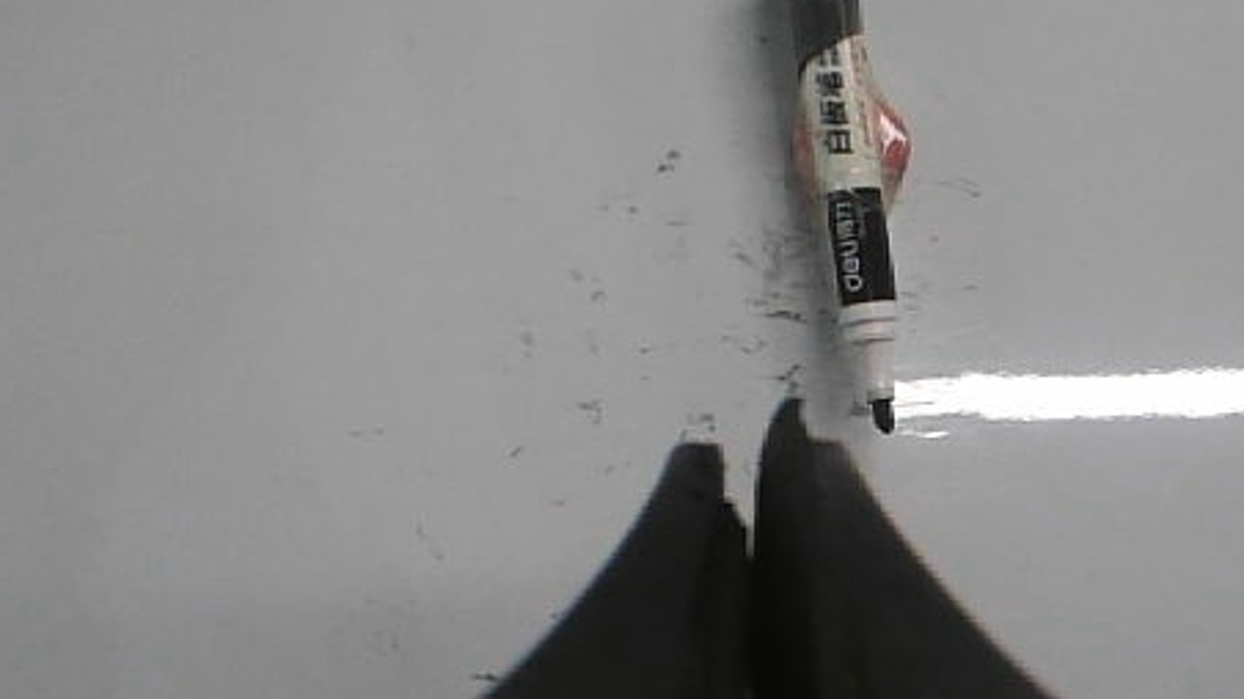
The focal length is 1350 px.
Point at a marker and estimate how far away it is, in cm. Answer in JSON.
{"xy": [851, 141], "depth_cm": 32.8}
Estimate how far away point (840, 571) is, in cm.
9.6
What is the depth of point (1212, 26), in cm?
35.8
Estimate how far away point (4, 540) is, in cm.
33.9
